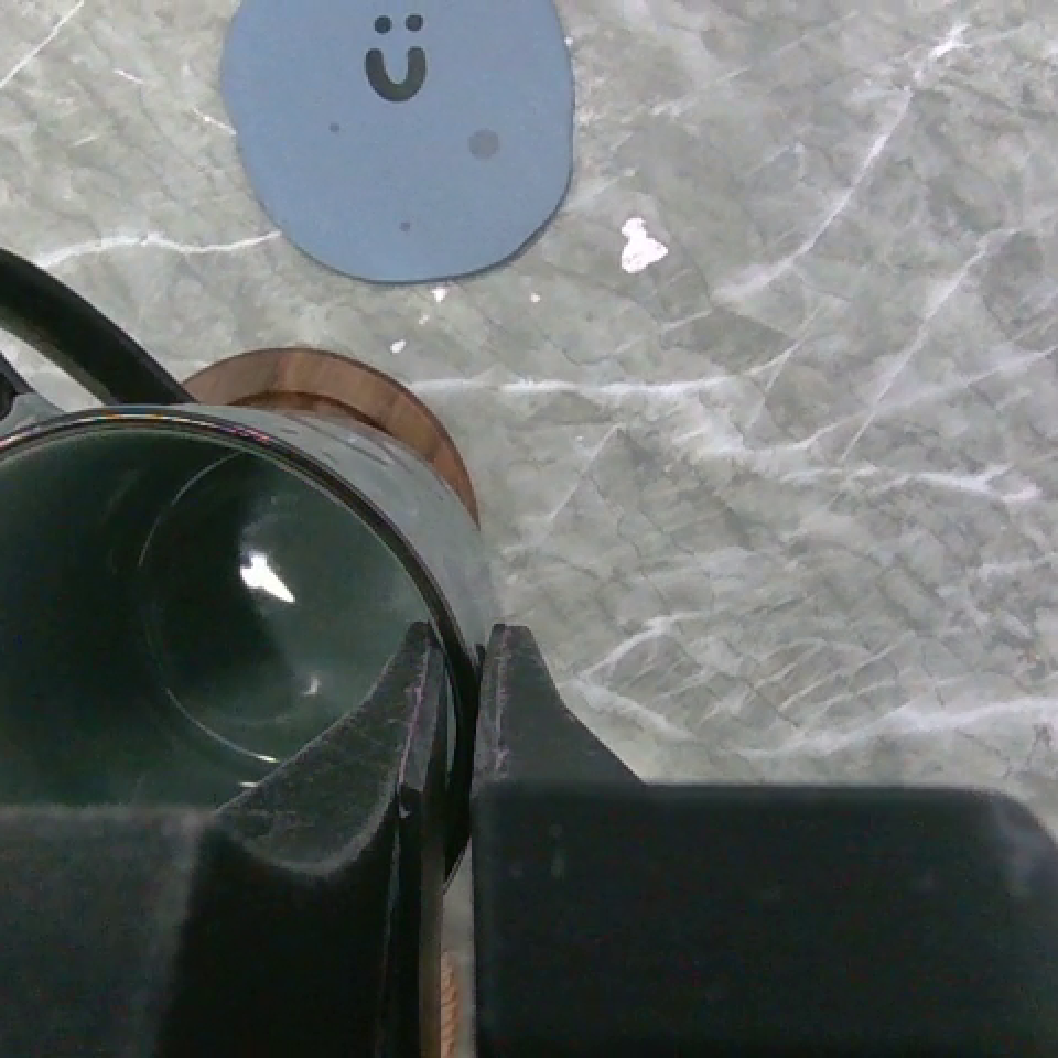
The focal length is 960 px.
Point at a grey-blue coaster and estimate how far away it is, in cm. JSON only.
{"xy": [397, 98], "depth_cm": 22.7}
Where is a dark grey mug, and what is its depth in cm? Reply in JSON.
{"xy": [164, 571], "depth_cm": 18.7}
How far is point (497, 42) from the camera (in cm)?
22.6
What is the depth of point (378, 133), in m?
0.227
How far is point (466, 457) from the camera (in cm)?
22.8
